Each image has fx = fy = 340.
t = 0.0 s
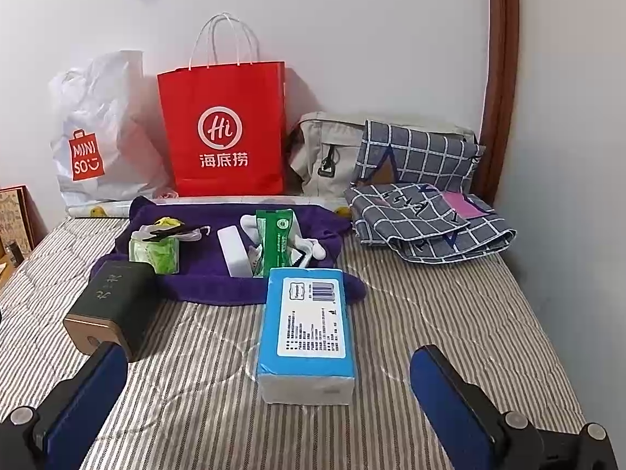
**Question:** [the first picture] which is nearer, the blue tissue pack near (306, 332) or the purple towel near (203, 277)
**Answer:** the blue tissue pack

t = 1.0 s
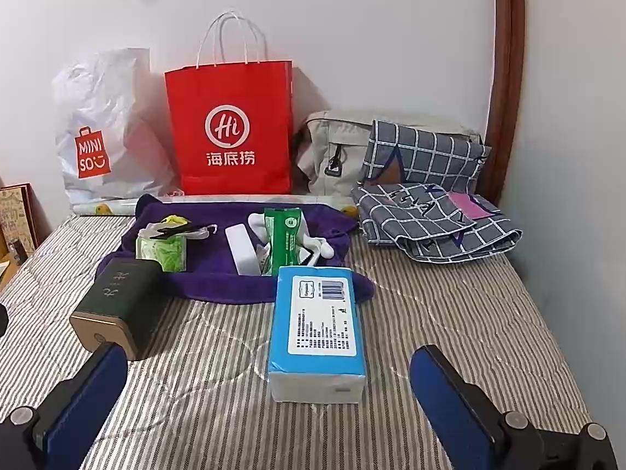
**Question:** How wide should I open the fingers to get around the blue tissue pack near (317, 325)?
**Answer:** about 9 cm

